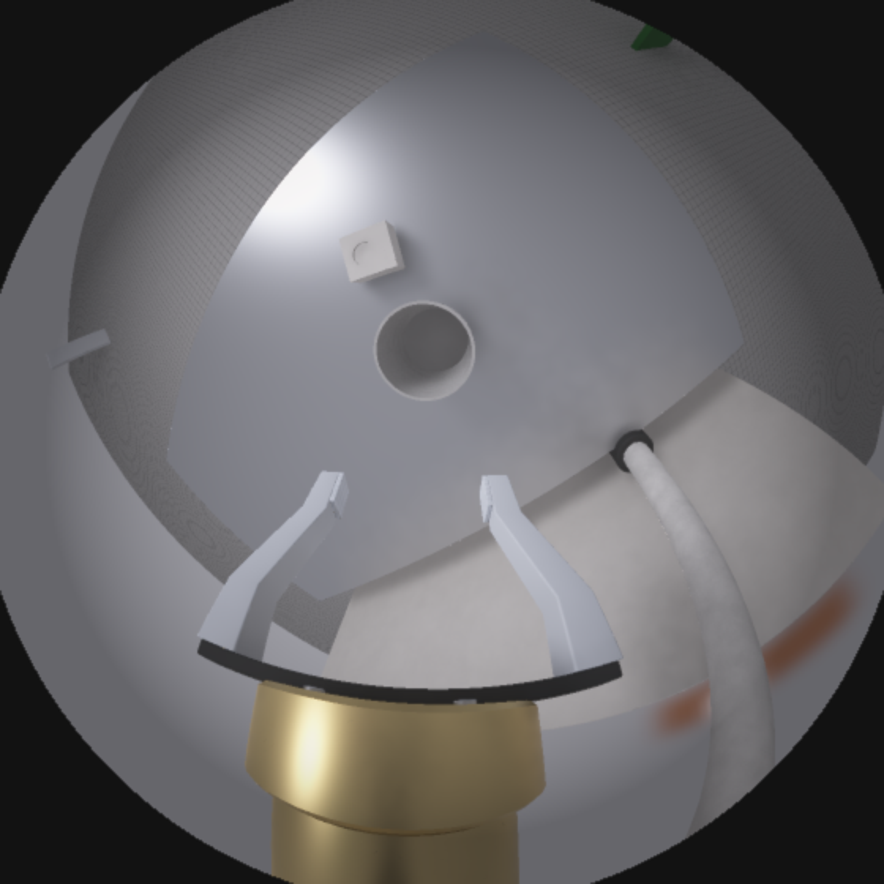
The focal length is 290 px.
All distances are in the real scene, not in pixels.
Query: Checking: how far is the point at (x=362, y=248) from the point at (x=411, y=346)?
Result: 0.19 m
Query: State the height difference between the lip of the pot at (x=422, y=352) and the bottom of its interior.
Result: 0.11 m
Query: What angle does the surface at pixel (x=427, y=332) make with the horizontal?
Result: 0 deg
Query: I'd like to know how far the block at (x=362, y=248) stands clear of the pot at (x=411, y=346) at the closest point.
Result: 0.07 m
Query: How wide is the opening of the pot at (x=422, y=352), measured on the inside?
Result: 0.13 m
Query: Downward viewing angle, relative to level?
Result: 61 deg
